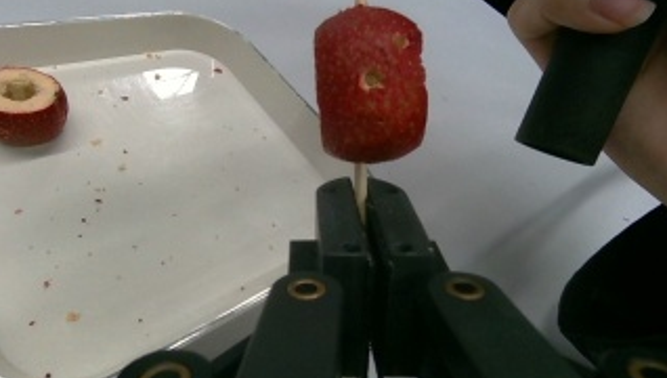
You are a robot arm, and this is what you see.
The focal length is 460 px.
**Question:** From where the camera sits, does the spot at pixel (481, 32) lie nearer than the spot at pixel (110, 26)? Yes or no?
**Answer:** no

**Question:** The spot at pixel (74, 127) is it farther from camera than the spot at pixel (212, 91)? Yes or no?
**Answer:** no

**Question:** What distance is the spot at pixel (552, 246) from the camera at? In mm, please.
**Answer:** 245 mm

